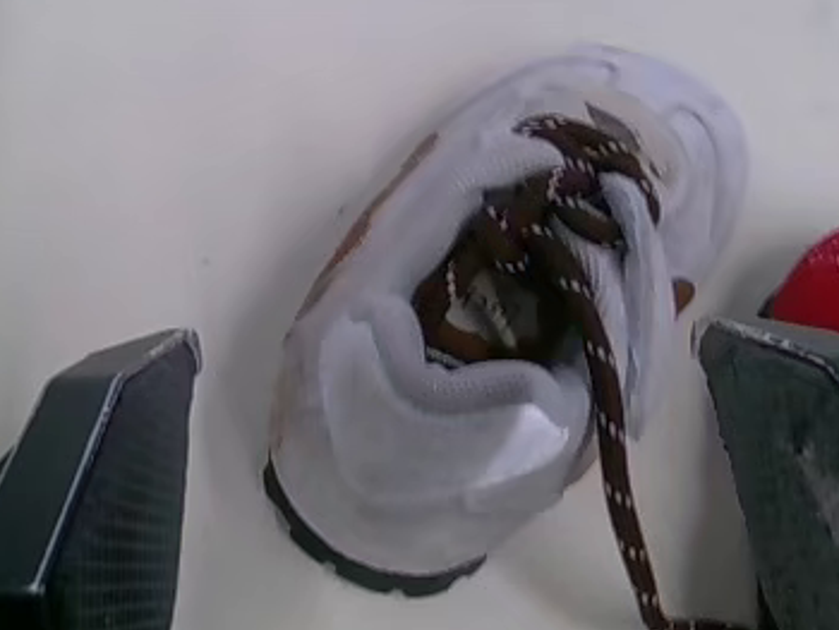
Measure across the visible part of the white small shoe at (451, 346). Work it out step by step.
Real span ≈ 6.9 cm
Opposite edges: (286, 346), (672, 346)
Span in the image = 672 - 286 = 386 px
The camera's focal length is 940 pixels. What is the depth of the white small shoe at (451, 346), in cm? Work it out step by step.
Distance = focal length × real span / span in the image = 940 × 6.9 / 386 = 16.8 cm
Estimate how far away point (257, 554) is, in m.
0.178
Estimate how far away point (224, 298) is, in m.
0.209
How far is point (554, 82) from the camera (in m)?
0.204
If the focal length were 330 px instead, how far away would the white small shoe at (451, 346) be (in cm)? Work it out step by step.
Distance = focal length × real span / span in the image = 330 × 6.9 / 386 = 5.9 cm
